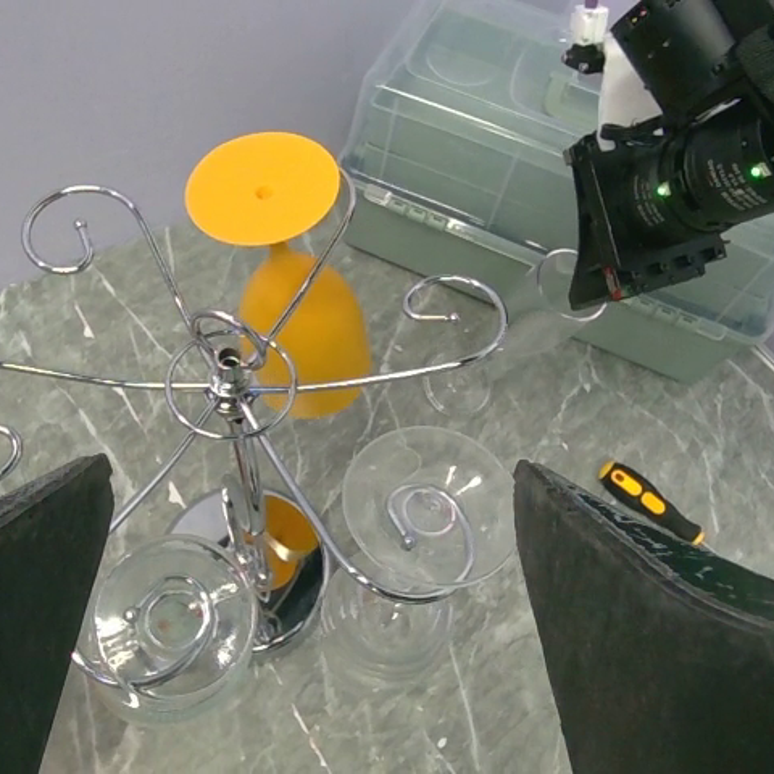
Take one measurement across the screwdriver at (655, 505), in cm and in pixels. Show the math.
Physical span ≈ 10.6 cm
Endpoints: (602, 468), (702, 539)
Span in the image = sqrt((702 - 602)^2 + (539 - 468)^2) = 123 px
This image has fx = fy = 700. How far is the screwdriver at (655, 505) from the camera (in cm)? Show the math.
Depth = focal length * physical span / span in the image = 700 * 10.6 / 123 = 60.3 cm
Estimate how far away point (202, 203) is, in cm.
33.4
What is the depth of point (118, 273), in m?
0.722
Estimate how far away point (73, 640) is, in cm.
13.1
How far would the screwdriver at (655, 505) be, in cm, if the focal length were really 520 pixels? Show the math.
Depth = focal length * physical span / span in the image = 520 * 10.6 / 123 = 44.8 cm
